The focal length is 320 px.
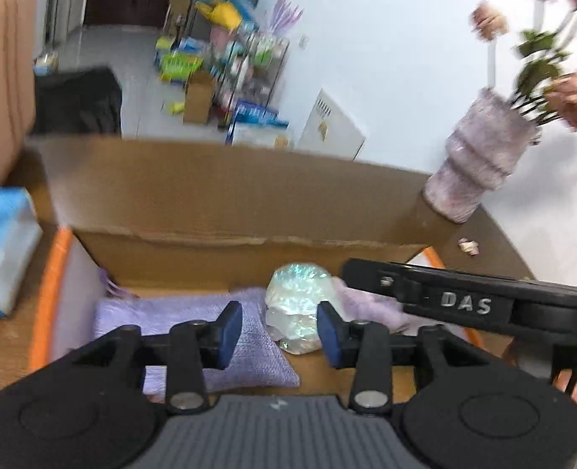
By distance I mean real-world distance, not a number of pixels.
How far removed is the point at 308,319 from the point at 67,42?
3925mm

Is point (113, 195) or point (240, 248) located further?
point (113, 195)

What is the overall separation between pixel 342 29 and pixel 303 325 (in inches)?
54.29

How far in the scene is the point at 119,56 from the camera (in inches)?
93.68

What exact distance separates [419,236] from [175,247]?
1.173 ft

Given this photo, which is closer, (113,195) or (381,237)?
(113,195)

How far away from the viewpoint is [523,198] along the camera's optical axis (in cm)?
56.0

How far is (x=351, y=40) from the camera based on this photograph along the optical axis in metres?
1.119

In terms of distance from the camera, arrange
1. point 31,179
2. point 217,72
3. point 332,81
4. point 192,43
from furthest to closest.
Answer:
point 192,43 > point 217,72 > point 332,81 > point 31,179

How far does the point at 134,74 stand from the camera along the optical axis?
2.168m

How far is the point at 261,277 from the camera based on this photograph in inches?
10.33

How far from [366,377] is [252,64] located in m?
1.853

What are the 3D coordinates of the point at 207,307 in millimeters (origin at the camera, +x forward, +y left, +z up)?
(216, 58, -52)

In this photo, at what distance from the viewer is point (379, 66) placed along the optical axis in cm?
98.8

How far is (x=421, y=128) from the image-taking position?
2.772ft

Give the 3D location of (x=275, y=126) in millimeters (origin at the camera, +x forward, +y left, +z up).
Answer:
(1604, 69, 571)

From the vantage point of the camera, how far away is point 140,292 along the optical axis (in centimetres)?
22.6

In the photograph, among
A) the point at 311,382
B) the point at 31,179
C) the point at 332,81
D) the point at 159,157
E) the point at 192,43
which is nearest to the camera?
the point at 311,382

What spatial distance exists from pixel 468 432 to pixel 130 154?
412 mm

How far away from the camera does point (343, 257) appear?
0.915 feet

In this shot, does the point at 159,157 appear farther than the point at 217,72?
No

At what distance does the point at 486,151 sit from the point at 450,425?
1.642 ft

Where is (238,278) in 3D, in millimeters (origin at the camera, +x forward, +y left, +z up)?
(254, 41, -36)
